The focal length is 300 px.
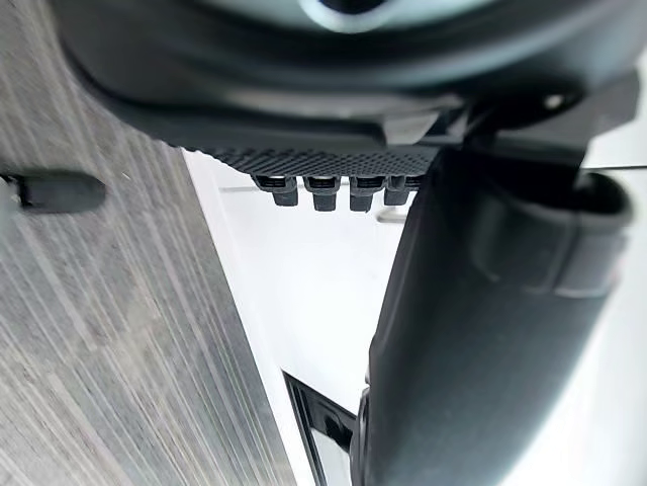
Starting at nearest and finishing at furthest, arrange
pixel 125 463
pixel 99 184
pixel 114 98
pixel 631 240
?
1. pixel 114 98
2. pixel 631 240
3. pixel 99 184
4. pixel 125 463

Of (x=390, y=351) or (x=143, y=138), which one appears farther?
(x=143, y=138)

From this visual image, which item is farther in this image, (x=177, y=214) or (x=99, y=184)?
(x=177, y=214)

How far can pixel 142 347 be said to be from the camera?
2.116ft

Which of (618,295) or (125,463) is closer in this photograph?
(618,295)

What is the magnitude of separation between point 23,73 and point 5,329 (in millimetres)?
405

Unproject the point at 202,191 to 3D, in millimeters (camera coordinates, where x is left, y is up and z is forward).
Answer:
(282, 135, 633)

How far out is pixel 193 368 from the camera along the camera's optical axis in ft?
2.427

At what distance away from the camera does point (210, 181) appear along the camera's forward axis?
23.22 inches

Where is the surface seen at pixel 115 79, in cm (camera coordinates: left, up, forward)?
(3.6, 2.8, 4.8)

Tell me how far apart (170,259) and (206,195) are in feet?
0.542

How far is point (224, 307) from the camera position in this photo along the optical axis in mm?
777

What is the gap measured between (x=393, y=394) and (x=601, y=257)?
0.140ft

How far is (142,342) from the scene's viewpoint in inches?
25.33

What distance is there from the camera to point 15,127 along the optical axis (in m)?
0.453

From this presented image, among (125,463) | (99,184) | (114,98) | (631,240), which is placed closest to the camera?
(114,98)

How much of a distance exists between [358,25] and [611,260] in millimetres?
49

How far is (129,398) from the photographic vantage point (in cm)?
64.1

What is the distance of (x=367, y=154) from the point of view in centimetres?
6.4

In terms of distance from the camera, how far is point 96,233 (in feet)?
1.820

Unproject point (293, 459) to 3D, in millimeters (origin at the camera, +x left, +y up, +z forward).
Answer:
(133, -606, 908)

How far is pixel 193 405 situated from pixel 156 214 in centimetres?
47.7

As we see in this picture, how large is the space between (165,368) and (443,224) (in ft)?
2.628
